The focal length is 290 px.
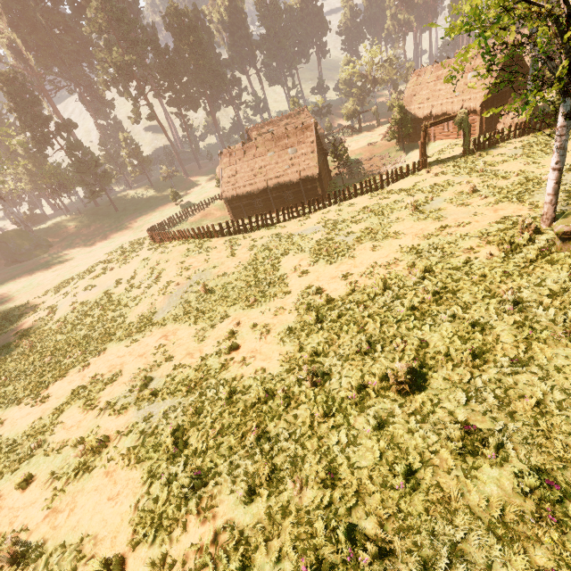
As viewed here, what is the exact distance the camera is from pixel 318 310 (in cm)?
1300

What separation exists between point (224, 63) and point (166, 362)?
8558 cm

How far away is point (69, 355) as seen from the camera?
16953 millimetres

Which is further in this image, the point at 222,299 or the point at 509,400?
the point at 222,299

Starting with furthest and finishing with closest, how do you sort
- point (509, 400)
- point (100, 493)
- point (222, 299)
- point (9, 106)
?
point (9, 106) > point (222, 299) > point (100, 493) > point (509, 400)

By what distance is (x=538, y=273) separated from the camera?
9242 mm

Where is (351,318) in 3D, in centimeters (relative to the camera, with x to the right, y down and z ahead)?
(262, 132, 1123)

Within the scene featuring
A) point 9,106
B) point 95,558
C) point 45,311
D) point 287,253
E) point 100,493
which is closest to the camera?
point 95,558

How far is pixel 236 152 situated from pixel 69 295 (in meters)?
24.2

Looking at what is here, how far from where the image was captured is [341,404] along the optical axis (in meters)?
7.71

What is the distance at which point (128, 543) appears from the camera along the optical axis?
660 cm

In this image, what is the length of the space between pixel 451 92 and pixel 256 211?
86.7 feet

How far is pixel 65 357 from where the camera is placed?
16.8 meters

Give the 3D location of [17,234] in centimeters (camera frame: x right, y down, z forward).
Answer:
(-4628, -886, 4928)

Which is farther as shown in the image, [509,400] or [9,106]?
[9,106]

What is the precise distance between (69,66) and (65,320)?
7211 centimetres

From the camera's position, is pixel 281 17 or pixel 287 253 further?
pixel 281 17

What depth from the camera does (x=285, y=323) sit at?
13328 mm

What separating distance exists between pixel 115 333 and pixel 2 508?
970 centimetres

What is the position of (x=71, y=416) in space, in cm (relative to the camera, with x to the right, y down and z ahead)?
(-903, 552, 1206)

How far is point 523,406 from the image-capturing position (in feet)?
18.5

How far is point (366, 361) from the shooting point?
29.1 ft

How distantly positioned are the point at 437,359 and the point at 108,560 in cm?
918
